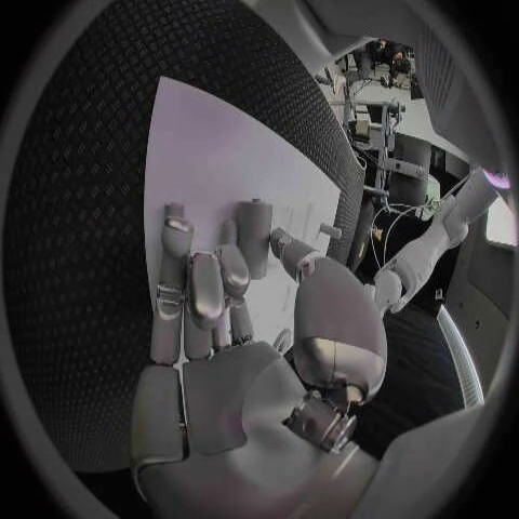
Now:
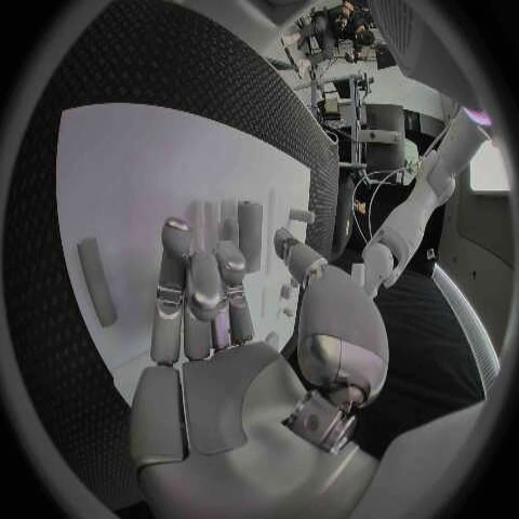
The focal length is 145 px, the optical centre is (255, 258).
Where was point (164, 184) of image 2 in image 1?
[234, 176]
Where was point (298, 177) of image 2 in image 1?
[328, 194]
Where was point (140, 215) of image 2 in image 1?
[211, 196]
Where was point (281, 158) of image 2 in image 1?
[319, 175]
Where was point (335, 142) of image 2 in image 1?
[364, 167]
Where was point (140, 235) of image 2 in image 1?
[208, 212]
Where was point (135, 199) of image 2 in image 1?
[210, 181]
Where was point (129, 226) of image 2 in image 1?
[200, 202]
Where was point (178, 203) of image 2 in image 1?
[242, 195]
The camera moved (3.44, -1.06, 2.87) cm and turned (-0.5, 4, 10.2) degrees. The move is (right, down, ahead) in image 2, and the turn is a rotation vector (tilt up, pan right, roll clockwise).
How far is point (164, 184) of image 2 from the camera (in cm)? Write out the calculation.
Match in image 1: (234, 176)
Lens distortion: too large to triangulate
Depth ≈ 10.0 cm
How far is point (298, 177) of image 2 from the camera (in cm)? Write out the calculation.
Match in image 1: (328, 194)
Lens distortion: too large to triangulate
Depth ≈ 26.6 cm
